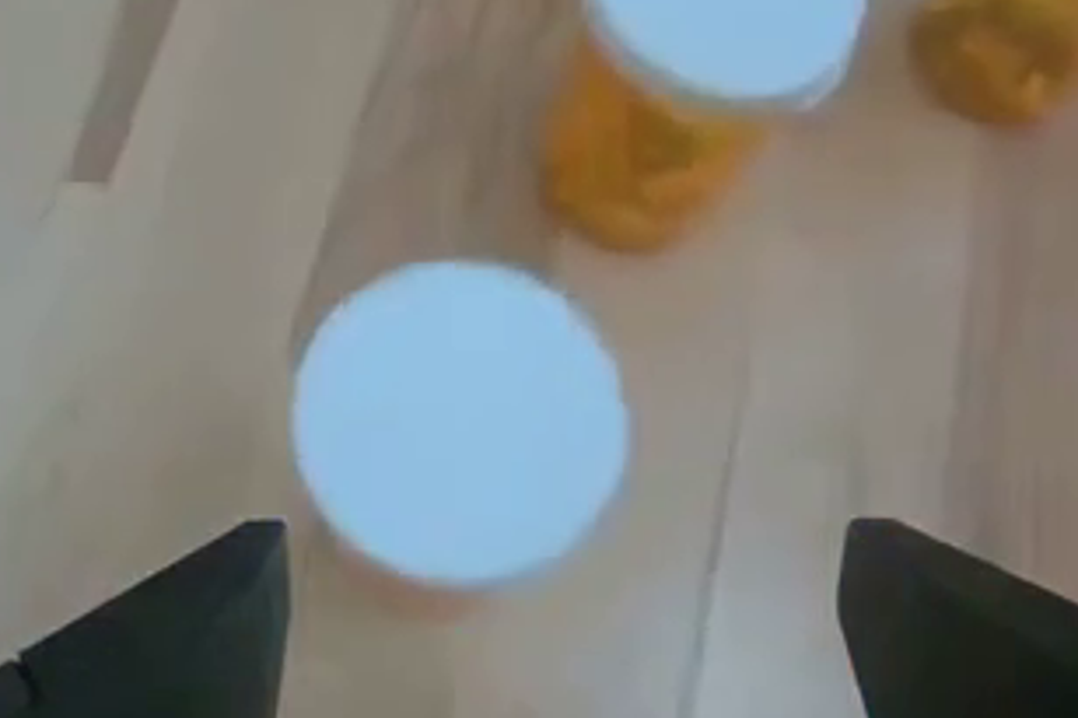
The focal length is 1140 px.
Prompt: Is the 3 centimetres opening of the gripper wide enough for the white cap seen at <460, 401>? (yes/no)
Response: no

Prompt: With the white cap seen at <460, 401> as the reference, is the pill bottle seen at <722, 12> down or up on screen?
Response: up

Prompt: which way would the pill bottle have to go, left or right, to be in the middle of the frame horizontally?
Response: left

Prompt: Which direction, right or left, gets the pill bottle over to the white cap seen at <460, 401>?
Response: left

